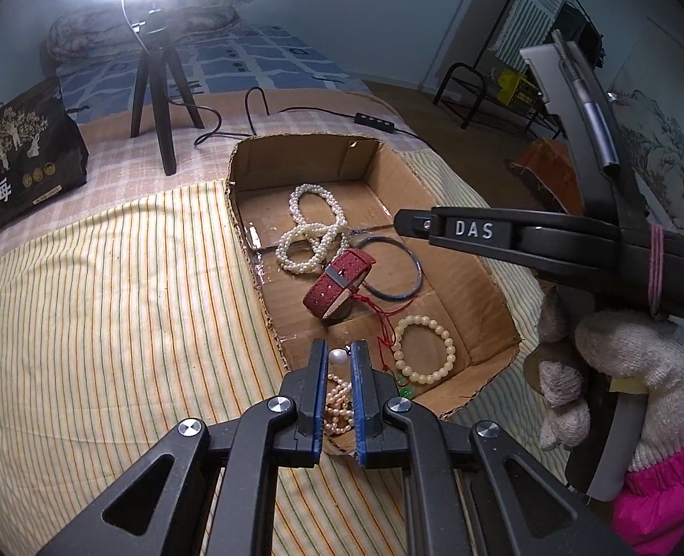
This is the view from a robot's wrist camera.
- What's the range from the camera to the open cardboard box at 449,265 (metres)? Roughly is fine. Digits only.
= 0.25
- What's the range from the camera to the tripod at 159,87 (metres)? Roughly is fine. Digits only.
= 0.22
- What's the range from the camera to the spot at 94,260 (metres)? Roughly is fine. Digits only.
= 0.19
